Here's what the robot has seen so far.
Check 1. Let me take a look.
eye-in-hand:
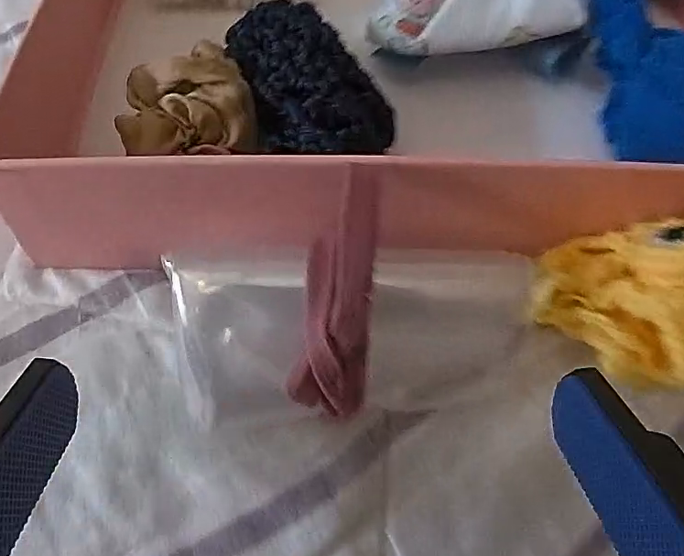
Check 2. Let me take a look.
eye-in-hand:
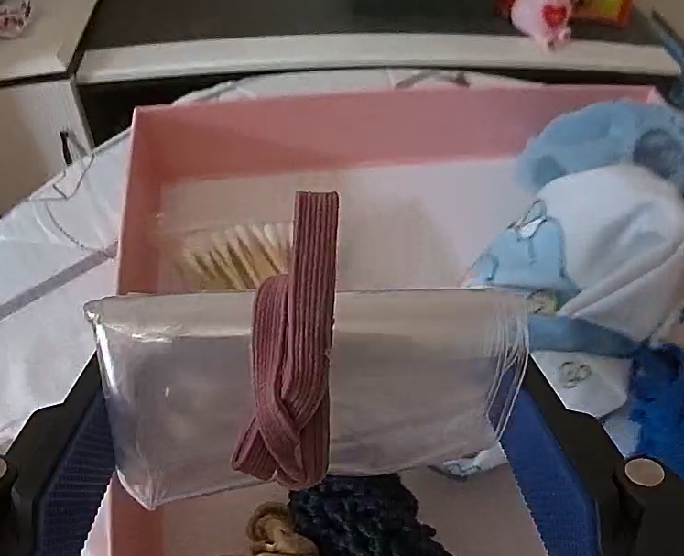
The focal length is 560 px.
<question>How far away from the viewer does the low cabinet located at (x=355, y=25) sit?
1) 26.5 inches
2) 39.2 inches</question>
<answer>2)</answer>
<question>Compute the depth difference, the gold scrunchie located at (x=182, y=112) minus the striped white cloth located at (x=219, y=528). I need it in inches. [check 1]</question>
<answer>0.9 inches</answer>
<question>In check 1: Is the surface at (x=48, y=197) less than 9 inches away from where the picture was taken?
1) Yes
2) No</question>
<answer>1)</answer>
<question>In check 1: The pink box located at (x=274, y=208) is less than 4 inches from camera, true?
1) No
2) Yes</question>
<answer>1)</answer>
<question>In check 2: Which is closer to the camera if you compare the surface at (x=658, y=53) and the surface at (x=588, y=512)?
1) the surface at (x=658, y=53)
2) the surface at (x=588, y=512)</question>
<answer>2)</answer>
